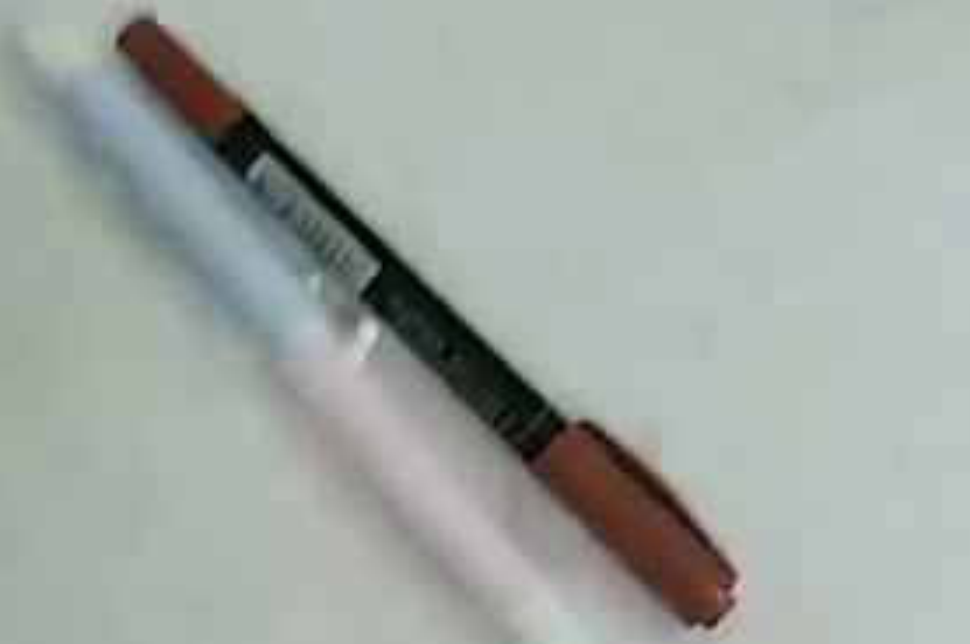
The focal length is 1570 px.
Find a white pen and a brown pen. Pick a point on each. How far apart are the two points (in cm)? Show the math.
White pen: at (309, 358), depth ≈ 28.1 cm
Brown pen: at (428, 334), depth ≈ 28.5 cm
Difference in the image plane ≈ 2.1 cm
Depth difference = 28.5 - 28.1 = 0.4 cm
Distance = √(difference in the image plane² + depth difference²) = √(2.1² + 0.4²) = 2.1 cm
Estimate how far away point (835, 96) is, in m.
0.305
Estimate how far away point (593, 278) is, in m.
0.292
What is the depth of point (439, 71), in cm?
29.5
